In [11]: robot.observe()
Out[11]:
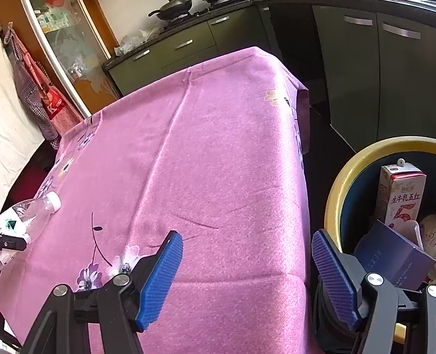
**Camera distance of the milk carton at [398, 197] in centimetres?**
19.4 cm

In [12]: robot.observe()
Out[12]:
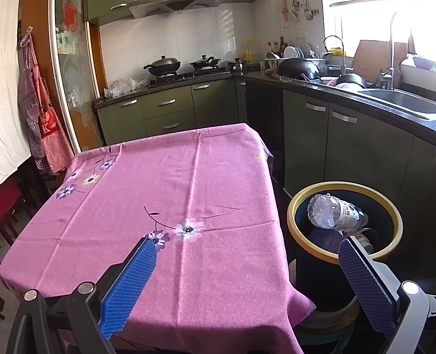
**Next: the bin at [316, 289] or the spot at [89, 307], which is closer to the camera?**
The spot at [89, 307]

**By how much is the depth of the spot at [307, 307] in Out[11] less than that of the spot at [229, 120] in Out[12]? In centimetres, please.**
194.9 cm

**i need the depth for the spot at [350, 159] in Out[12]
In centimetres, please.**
74.5 cm

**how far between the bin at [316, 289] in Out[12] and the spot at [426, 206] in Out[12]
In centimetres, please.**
40.0 cm

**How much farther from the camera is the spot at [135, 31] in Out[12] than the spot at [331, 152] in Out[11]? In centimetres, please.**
88.8 cm

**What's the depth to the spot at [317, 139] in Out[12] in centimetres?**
93.2 cm

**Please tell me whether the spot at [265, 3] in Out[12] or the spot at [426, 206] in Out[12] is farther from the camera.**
The spot at [265, 3] in Out[12]

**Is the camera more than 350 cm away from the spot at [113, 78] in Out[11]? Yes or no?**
No

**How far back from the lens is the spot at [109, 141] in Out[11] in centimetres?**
40.2 cm

